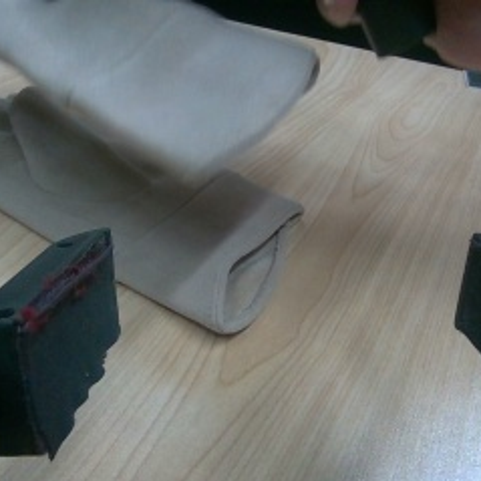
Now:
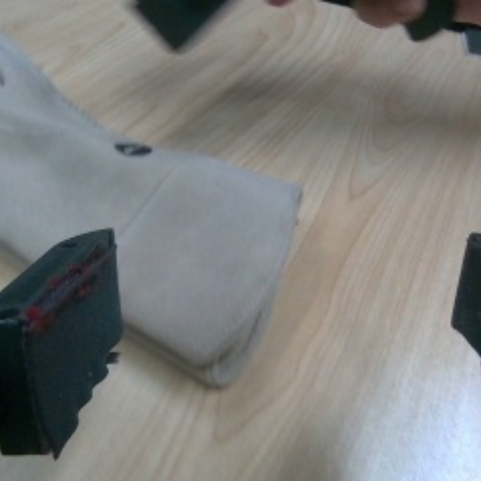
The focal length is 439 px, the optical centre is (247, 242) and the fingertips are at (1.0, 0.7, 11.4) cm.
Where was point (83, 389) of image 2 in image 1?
[110, 288]
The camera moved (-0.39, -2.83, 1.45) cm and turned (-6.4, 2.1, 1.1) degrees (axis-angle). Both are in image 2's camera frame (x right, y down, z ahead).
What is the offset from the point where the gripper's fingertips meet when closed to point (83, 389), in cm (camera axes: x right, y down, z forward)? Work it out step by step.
Match in image 1: (110, 288)
Lens distortion: small
With the camera's turn undone = (110, 288) rotated by (6.4, -2.1, -1.1) degrees = (93, 242)
Parallax in y = 242 - 389 = -147 px
Pixels from centre = 242 - 242 = 0 px
Depth = (focal length * move down - pixels from centre * move ahead) / parallax = (439 * (-2.83) - 0 * 1.45) / (-147) = (-1242.37 - 0) / (-147) = -1242.37 / (-147) = 8.5 cm
Right of the camera = (x - centre x) * depth / focal length = (83 - 247) * 8.5 / 439 = -3.2 cm
Down from the camera = (y - centre y) * depth / focal length = (389 - 242) * 8.5 / 439 = 2.8 cm
Offset = (right, down, depth) - fingertips = (-3.2, 2.8, 8.5) - (1.0, 0.7, 11.4) = (-4.2, 2.1, -2.9) cm
If I closed now, would that point be between the fingertips? maybe
